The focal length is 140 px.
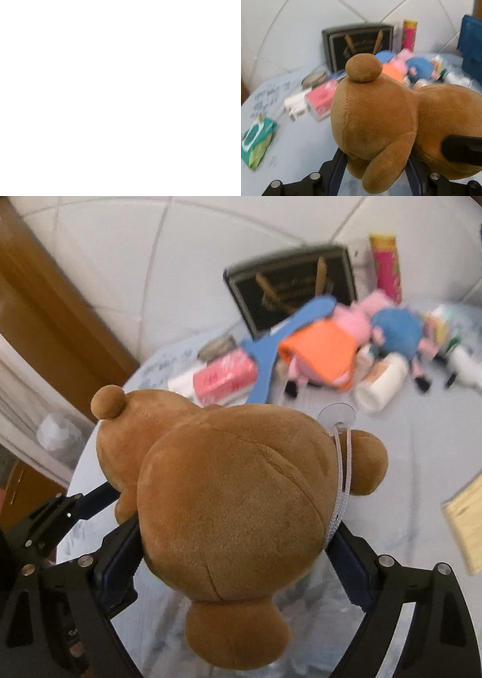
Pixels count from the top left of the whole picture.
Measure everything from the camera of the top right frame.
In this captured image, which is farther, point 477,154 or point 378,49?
point 378,49

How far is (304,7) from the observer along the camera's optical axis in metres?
0.471

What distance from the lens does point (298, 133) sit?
337mm

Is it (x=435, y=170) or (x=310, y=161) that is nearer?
(x=435, y=170)

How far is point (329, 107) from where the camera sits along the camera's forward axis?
14.36 inches

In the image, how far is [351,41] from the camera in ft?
1.558

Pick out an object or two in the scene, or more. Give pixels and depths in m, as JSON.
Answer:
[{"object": "pale blue desk", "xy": [289, 164], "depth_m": 0.266}, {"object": "green wet-wipe pack", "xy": [257, 142], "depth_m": 0.262}, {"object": "white tiled wall", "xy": [306, 18], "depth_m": 0.510}]

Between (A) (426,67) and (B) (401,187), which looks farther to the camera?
(A) (426,67)

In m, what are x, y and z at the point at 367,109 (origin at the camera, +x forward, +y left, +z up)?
(0.091, -0.004, -0.007)

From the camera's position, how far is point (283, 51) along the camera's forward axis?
565mm

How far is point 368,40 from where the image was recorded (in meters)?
0.507

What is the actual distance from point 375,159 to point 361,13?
0.640 metres

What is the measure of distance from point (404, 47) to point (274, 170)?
684mm

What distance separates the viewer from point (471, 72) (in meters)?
0.506

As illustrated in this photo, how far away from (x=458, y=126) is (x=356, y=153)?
79 millimetres

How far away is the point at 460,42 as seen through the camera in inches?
19.60

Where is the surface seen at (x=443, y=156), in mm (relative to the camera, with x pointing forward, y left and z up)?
(84, -61, -43)

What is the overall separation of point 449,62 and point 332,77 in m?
0.637
